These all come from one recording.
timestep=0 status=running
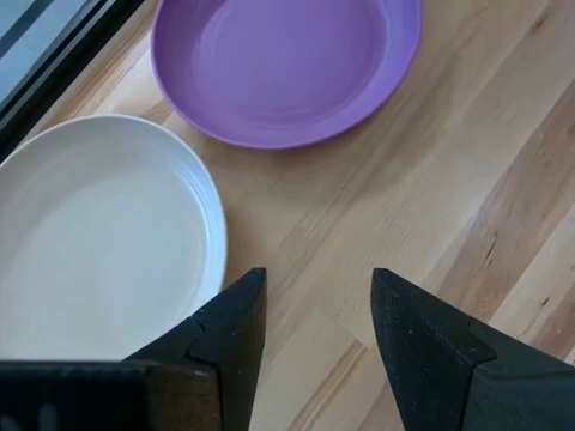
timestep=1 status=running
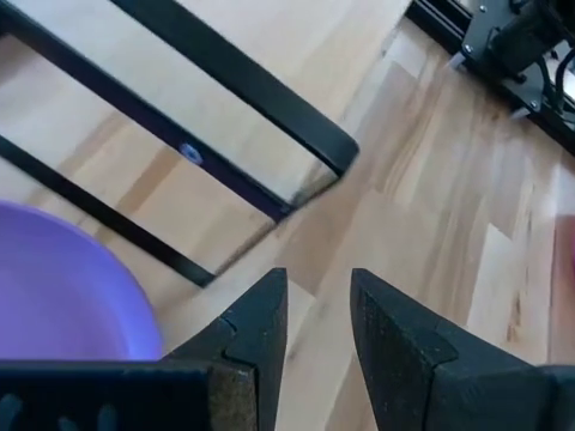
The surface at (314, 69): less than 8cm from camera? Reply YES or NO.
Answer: NO
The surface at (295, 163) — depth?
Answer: 13cm
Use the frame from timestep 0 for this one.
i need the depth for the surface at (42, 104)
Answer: 32cm
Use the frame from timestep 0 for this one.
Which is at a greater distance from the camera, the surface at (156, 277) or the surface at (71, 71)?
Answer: The surface at (71, 71)
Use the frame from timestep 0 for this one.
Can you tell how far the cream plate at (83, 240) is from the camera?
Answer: 29cm
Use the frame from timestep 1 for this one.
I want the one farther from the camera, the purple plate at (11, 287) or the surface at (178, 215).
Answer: The surface at (178, 215)
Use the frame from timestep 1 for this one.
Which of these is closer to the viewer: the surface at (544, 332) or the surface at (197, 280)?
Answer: The surface at (197, 280)
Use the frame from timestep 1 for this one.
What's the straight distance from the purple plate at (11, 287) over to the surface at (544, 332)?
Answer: 43cm
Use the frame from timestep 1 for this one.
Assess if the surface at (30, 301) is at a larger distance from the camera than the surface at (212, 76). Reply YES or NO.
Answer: YES
